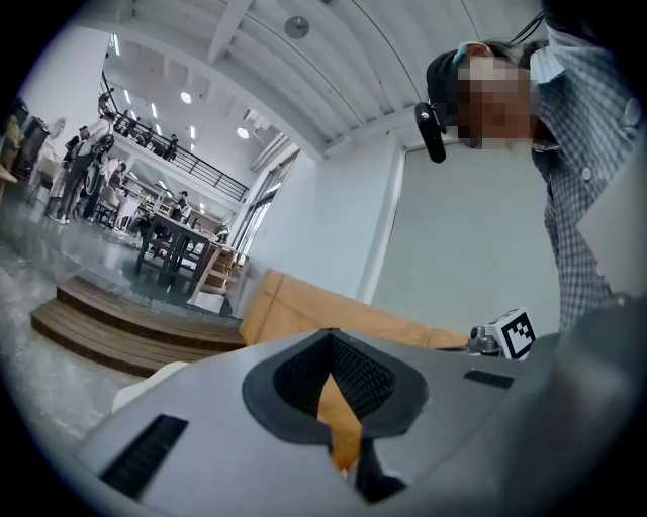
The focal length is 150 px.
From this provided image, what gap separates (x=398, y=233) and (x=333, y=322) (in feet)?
2.560

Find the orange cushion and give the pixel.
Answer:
[339,424]

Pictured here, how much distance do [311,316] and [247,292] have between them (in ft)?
3.367

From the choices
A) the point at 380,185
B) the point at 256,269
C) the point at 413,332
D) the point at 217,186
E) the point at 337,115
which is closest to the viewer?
the point at 413,332

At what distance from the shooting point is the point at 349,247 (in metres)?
1.093

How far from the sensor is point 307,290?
113.5 cm

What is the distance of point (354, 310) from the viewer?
832mm

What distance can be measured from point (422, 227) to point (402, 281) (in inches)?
16.00

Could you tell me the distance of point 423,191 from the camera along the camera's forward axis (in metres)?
1.050

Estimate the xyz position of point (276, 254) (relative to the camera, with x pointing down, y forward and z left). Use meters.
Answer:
(-0.005, 1.821, 0.600)

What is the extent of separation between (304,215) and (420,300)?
55.84 inches

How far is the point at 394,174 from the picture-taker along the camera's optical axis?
3.835 ft

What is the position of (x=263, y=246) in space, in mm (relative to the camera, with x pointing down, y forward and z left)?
(-129, 2223, 943)

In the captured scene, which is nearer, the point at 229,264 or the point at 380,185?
the point at 380,185

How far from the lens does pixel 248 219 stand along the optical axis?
5168 millimetres

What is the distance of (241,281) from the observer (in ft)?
5.336

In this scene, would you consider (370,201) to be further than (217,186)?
No

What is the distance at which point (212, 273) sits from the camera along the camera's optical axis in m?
1.433
